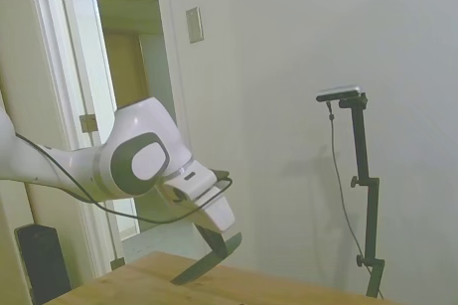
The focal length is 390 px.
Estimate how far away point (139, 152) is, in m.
0.59
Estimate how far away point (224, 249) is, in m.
0.78
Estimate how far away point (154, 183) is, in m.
0.61
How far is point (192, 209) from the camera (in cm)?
71.1
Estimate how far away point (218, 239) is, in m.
0.76
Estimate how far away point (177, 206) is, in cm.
76.5
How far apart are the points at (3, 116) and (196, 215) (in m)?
0.35
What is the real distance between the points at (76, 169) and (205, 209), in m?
0.22
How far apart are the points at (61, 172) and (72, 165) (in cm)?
2.3
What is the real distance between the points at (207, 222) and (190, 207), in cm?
5.0
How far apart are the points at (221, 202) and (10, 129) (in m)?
0.33
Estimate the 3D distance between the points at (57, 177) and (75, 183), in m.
0.03
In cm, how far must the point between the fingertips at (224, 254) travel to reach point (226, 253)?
1.0
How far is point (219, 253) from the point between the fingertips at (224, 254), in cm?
2.3
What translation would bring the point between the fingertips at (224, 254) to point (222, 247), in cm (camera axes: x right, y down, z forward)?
-0.5, -1.6, -2.0
